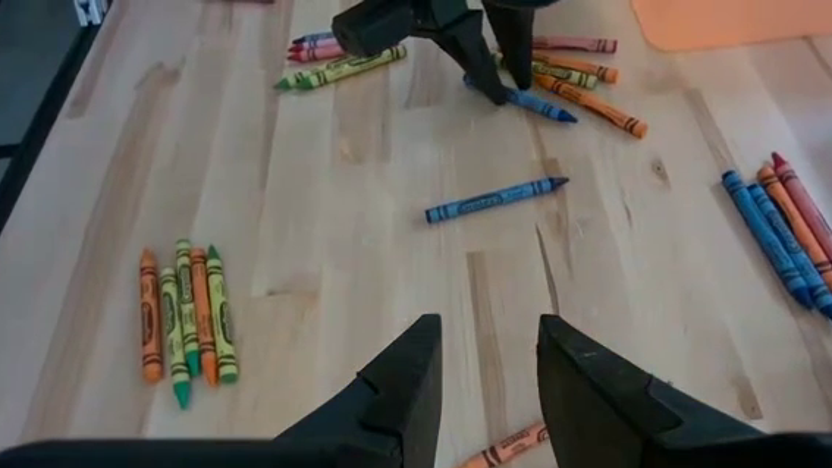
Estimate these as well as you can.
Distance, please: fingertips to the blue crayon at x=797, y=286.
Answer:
About 0.217 meters from the blue crayon at x=797, y=286.
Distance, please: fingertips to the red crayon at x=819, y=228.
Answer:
About 0.247 meters from the red crayon at x=819, y=228.
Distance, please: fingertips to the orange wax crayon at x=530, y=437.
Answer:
About 0.134 meters from the orange wax crayon at x=530, y=437.
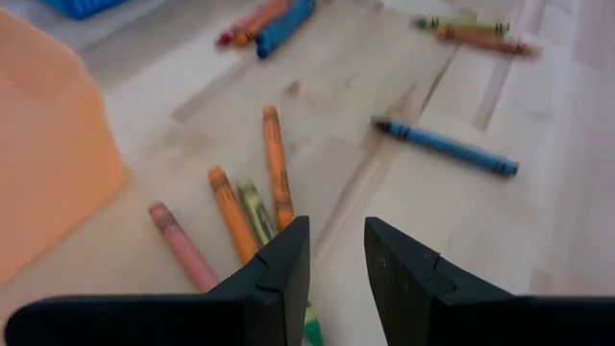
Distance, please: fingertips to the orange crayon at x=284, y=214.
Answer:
About 0.049 meters from the orange crayon at x=284, y=214.
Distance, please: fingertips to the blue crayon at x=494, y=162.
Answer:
About 0.128 meters from the blue crayon at x=494, y=162.
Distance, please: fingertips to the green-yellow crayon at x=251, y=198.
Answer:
About 0.062 meters from the green-yellow crayon at x=251, y=198.
